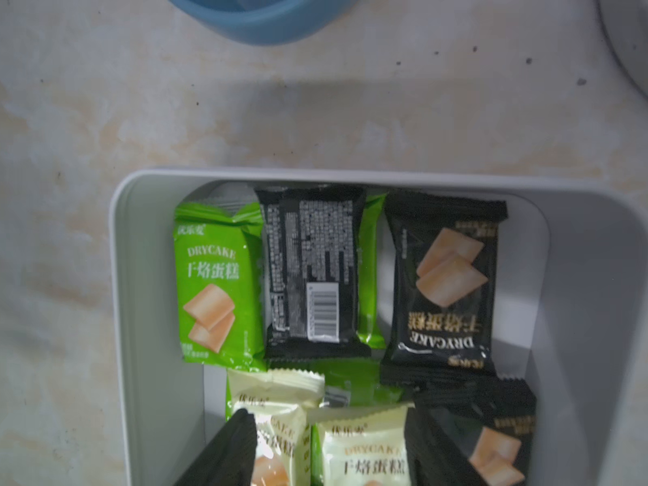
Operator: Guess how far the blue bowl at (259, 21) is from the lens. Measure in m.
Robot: It's roughly 0.106 meters from the lens.
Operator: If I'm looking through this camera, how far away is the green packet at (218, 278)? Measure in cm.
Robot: 13.5 centimeters, roughly.
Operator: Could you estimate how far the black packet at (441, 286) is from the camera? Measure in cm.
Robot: 12.2 centimeters.
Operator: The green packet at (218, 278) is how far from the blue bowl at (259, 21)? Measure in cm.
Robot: Roughly 10.2 centimeters.
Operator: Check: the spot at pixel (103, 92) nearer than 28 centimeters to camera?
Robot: yes
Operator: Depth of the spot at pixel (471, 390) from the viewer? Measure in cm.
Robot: Somewhere near 11.8 centimeters.
